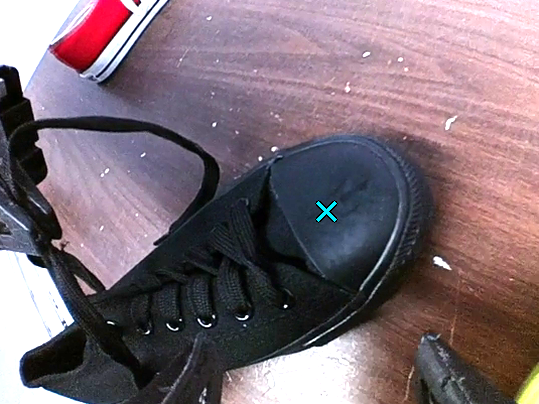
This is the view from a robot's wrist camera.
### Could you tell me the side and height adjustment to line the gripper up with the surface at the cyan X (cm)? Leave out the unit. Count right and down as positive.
[0.4, -2.2]

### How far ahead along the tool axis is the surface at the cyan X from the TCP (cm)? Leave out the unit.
4.7

